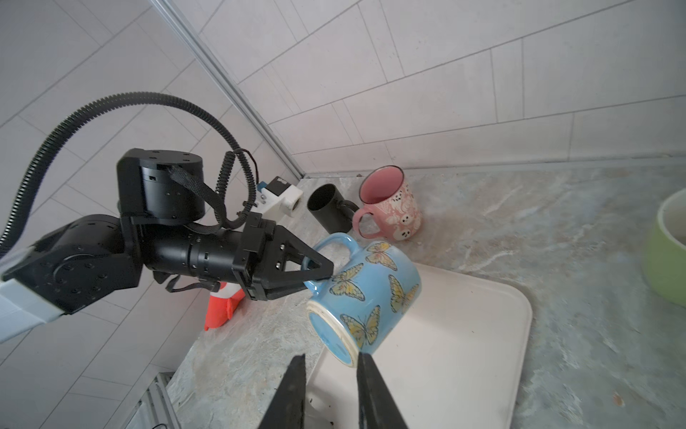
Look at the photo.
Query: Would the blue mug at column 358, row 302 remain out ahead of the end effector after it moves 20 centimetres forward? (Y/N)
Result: N
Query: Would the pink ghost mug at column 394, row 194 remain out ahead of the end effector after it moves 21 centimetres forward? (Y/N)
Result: Y
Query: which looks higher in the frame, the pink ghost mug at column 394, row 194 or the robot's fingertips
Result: The pink ghost mug at column 394, row 194
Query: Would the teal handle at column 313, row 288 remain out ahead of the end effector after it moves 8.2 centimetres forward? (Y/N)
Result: Y
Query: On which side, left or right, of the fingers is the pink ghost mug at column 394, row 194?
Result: Right
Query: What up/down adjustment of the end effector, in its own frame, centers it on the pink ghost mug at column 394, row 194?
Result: 48 millimetres down
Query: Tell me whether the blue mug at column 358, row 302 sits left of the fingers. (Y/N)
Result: N
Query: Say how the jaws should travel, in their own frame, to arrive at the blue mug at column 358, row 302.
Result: 25 millimetres to the right, 86 millimetres down, 125 millimetres forward
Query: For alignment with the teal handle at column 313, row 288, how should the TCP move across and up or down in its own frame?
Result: 25 millimetres to the left, 98 millimetres down
